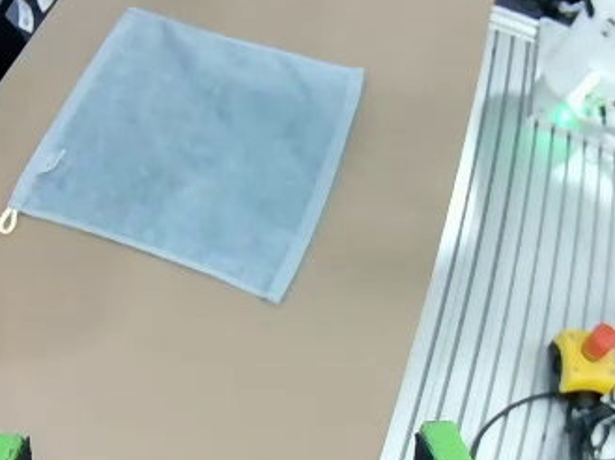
Quick check: the cloth at (195, 144) wider than 21 cm?
yes

